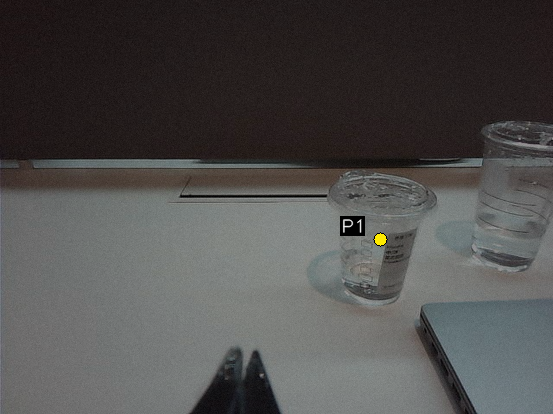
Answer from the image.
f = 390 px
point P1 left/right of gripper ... Right.
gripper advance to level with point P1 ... 22.2 cm.
